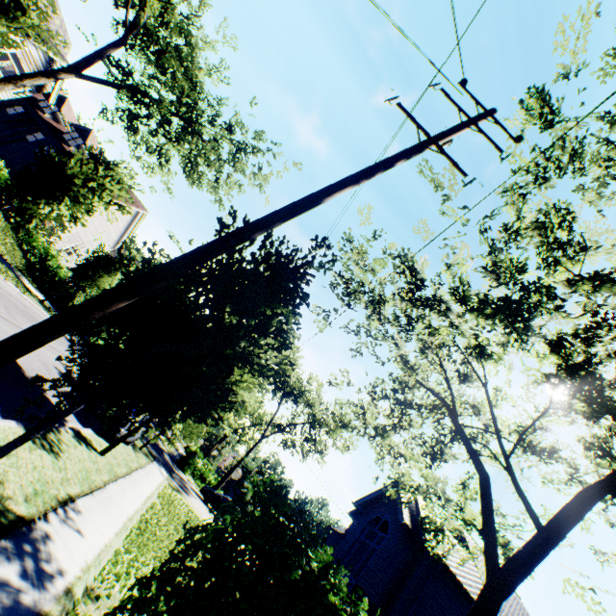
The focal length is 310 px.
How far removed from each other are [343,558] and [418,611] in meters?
4.76

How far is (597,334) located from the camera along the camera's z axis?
23.2 ft

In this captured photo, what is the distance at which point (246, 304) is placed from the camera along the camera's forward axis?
5922 mm

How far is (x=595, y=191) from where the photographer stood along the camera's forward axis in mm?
6875

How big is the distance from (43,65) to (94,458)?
29107 millimetres

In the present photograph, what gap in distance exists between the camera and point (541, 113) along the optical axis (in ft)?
22.4

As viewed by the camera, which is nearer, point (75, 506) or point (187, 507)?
point (75, 506)

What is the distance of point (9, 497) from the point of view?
4.86 meters

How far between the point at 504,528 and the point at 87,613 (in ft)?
33.3

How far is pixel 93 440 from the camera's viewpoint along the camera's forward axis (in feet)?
35.1

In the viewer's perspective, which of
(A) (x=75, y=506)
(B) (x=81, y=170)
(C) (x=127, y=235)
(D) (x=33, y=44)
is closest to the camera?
(A) (x=75, y=506)

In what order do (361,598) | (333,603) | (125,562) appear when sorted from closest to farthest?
(333,603) → (125,562) → (361,598)

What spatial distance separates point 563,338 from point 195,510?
73.9 ft

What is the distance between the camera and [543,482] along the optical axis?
9.41 meters

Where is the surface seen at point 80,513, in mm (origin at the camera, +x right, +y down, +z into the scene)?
(-4859, 4386, 6574)

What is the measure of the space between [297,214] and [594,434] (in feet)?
29.9

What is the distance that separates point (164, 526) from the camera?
38.9 feet

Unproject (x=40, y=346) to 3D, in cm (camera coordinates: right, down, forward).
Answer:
(-252, 36, 291)

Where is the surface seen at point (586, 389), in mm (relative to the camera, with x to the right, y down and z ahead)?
(7435, 2170, 8219)

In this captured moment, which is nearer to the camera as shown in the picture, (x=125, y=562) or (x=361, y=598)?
(x=125, y=562)

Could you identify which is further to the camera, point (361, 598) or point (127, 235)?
point (127, 235)

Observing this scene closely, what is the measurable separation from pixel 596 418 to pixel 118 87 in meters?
25.3

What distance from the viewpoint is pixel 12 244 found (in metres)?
21.3
